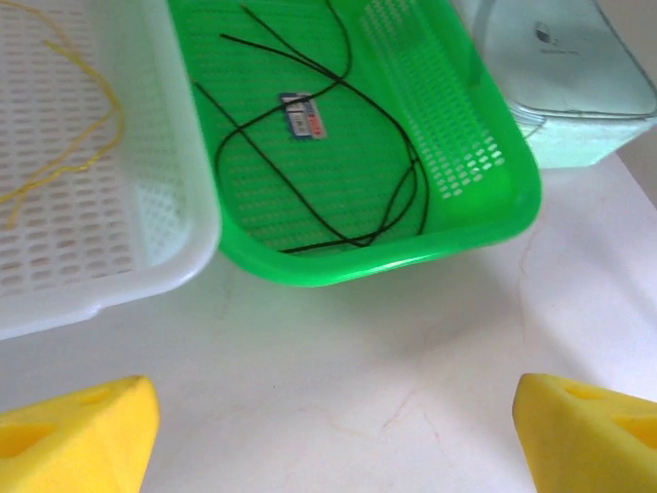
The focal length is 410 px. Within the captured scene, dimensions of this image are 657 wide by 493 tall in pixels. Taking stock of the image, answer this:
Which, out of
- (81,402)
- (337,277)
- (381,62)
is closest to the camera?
(81,402)

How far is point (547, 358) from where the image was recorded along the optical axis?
1.207 ft

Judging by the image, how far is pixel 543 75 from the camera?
0.394 m

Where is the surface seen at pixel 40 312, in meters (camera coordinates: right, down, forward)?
(-0.118, 0.027, 0.164)

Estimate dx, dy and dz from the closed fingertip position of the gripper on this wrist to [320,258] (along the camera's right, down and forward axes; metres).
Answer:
(-0.006, -0.028, 0.134)

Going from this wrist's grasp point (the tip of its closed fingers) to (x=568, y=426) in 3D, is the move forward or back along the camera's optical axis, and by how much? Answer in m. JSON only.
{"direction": "back", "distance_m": 0.019}

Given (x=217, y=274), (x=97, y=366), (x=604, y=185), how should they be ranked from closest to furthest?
(x=97, y=366), (x=217, y=274), (x=604, y=185)

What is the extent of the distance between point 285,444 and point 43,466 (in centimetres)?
23.2

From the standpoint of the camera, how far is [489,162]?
34.0 cm

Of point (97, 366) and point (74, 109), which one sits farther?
point (74, 109)

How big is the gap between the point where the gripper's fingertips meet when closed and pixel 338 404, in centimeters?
21.3

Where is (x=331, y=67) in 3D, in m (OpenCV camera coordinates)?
(0.002, -0.188, 0.423)

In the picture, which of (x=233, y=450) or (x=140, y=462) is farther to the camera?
(x=233, y=450)

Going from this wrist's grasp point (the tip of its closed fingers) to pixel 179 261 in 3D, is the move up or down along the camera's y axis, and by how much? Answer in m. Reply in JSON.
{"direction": "up", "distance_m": 0.028}

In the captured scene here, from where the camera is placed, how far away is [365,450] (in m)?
0.284

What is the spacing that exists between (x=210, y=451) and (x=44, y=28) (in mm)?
355

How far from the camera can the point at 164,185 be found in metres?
0.246

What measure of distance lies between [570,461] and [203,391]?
0.779 feet

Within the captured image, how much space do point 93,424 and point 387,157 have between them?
361mm

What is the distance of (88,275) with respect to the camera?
0.876 feet

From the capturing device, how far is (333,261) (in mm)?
228

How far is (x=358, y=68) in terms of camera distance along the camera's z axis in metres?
0.435

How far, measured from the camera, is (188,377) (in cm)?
26.6

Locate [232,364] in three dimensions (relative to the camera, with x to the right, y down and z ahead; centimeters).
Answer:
(-6.7, 8.2, 27.9)

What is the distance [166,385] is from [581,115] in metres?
0.433

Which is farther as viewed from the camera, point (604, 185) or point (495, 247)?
point (604, 185)
